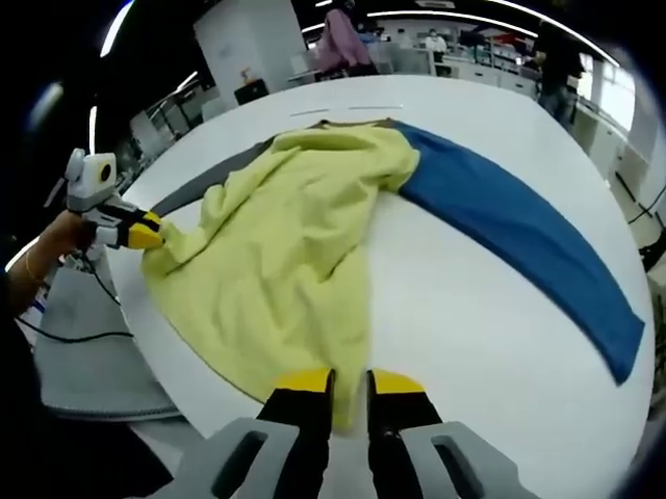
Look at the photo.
[request] Depth check: which is nearer the camera, pixel (391, 225) or the white table located at (488, 321)?
[reply] the white table located at (488, 321)
[request] Depth check: which is nearer the camera, the blue sleeve located at (511, 245) or the brown collar located at (349, 123)?
[reply] the blue sleeve
[request] Depth check: which is nearer the camera, pixel (341, 241) or pixel (158, 276)?
[reply] pixel (341, 241)
[request] Depth check: which is nearer the camera, pixel (379, 348) or pixel (224, 221)?
[reply] pixel (379, 348)
[request] Depth check: which is nearer the camera, pixel (438, 298) or pixel (363, 425)?
[reply] pixel (363, 425)
